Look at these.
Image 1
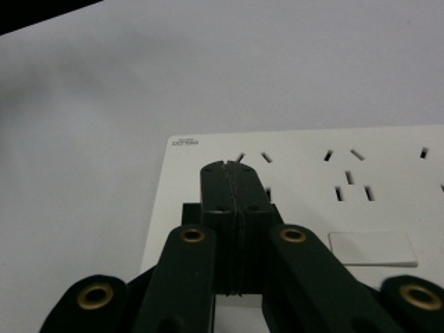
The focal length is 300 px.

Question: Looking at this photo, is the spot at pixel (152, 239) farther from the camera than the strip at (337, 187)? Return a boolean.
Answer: False

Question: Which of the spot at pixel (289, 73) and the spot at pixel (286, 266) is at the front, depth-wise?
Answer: The spot at pixel (286, 266).

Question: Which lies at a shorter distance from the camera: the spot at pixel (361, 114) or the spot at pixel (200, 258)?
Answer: The spot at pixel (200, 258).

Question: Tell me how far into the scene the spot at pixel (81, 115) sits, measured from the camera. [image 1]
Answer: About 0.233 metres.

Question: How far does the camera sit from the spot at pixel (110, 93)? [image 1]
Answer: About 0.250 metres.

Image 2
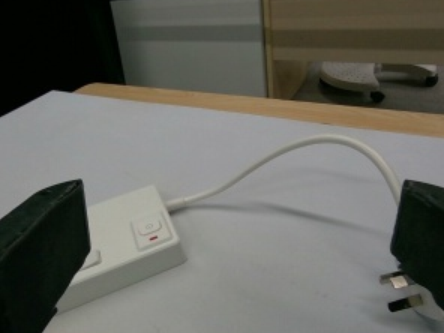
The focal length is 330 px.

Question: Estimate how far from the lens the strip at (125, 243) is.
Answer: About 0.257 metres.

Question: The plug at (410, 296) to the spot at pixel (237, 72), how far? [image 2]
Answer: About 1.492 metres.

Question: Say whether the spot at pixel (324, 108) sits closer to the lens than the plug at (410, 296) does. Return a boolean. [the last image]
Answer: False

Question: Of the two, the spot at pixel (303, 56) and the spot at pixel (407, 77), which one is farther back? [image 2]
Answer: The spot at pixel (407, 77).

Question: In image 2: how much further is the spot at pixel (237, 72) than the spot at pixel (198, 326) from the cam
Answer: About 1.376 metres.

